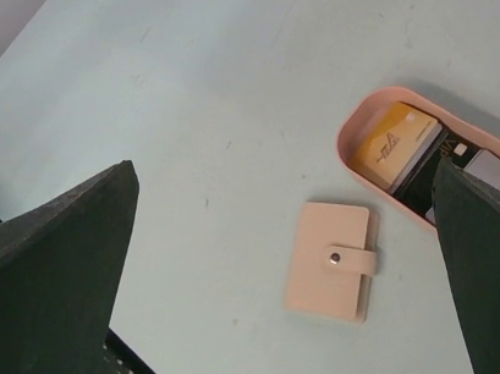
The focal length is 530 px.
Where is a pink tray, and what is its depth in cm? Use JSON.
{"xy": [366, 116], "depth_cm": 54.1}
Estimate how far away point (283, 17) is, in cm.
67.4
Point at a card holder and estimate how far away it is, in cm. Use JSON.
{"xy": [333, 269], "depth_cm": 49.2}
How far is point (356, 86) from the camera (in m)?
0.592
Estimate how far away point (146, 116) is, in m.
0.682
